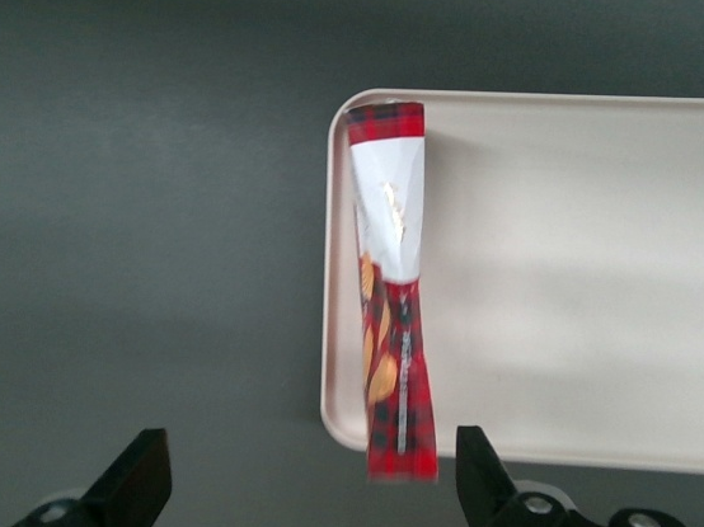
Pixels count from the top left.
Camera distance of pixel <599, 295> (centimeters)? 35.8 centimeters.
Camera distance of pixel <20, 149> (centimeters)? 36.9 centimeters.
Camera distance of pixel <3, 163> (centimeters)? 37.2 centimeters.
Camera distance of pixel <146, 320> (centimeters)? 38.3 centimeters.
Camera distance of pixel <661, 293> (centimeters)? 35.5 centimeters.
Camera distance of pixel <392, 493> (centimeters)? 39.3 centimeters.
